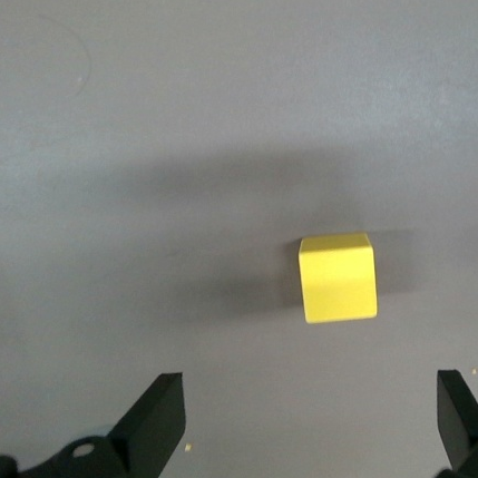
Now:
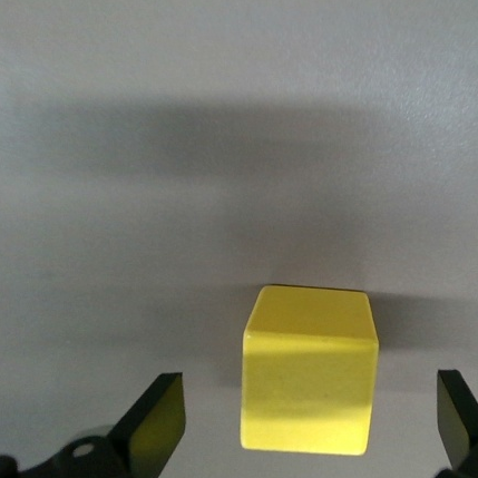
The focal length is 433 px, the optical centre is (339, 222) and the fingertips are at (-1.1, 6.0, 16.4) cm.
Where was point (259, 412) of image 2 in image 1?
[313, 297]
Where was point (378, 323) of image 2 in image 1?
[374, 245]
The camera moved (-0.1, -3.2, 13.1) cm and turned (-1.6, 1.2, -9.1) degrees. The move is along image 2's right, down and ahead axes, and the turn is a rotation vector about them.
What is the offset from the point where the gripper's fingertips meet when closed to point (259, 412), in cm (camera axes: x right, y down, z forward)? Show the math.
Match in image 1: (313, 297)
Lens distortion: small
With the camera's turn undone = (313, 297) rotated by (1.6, -1.2, 9.1) degrees = (293, 279)
Parallax in y = 279 - 412 = -133 px
Pixels from centre = 279 - 222 = 57 px
Depth = (focal length * move down - pixels from centre * move ahead) / parallax = (433 * (-3.2) - 57 * 13.1) / (-133) = (-1385.6 - 746.7) / (-133) = -2132.3 / (-133) = 16.0 cm
Right of the camera = (x - centre x) * depth / focal length = (259 - 339) * 16.0 / 433 = -3.0 cm
Down from the camera = (y - centre y) * depth / focal length = (412 - 222) * 16.0 / 433 = 7.0 cm
From the fingertips = (right, down, depth) - fingertips = (-3.0, 7.0, 16.0) - (-1.1, 6.0, 16.4) = (-1.9, 1.0, -0.4) cm
If I closed now, would that point be between the fingertips? maybe
